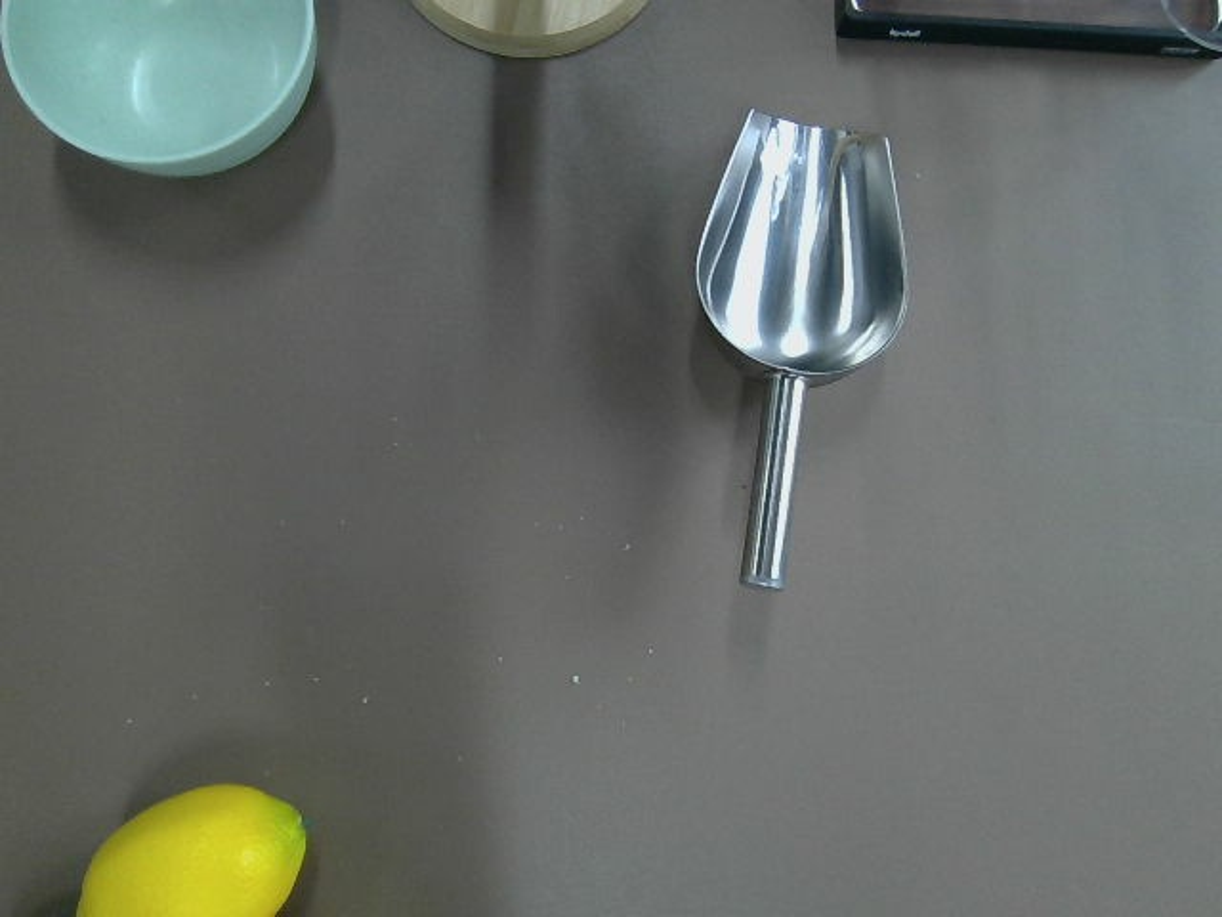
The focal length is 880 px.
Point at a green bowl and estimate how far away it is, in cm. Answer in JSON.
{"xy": [163, 86], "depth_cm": 43.2}
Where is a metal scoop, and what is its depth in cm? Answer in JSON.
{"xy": [799, 262], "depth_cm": 42.0}
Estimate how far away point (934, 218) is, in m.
0.45
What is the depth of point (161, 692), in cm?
40.4
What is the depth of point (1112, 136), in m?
0.46
